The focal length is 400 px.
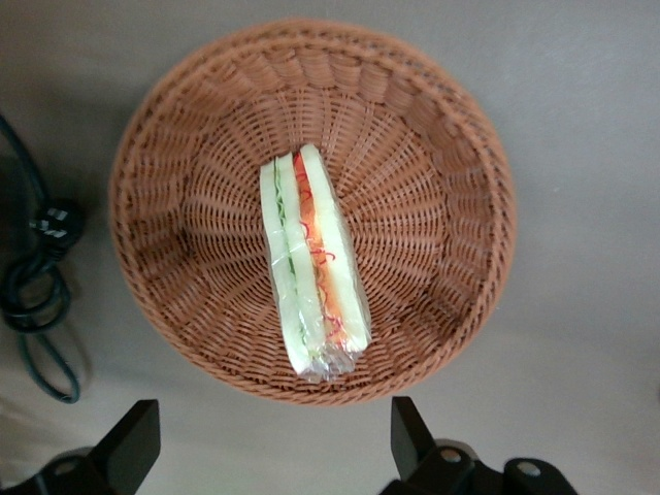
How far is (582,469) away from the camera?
1.412 feet

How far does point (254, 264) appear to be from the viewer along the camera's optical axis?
0.341 meters

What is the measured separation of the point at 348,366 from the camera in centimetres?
24.0

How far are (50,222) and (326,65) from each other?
249 mm

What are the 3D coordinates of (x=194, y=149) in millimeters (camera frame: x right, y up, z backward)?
(-107, 80, -308)

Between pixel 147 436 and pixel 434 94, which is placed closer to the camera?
pixel 147 436

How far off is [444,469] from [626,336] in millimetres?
361

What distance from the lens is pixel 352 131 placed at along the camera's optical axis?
0.297 metres

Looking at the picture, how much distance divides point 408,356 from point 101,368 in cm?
31.4

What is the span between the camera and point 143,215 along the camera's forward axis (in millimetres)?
303

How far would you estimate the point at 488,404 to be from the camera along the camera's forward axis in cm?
40.5

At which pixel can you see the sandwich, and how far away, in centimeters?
(309, 267), 25.2 centimeters

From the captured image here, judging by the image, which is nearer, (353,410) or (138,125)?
(138,125)

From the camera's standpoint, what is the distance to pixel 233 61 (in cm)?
25.4

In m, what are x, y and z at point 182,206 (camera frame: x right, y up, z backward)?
(-0.124, 0.038, -0.329)

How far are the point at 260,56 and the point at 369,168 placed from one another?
0.109m

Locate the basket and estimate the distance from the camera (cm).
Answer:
(186,156), 30.8 cm

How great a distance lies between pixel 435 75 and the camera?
0.807 ft

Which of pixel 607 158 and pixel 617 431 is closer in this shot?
pixel 607 158
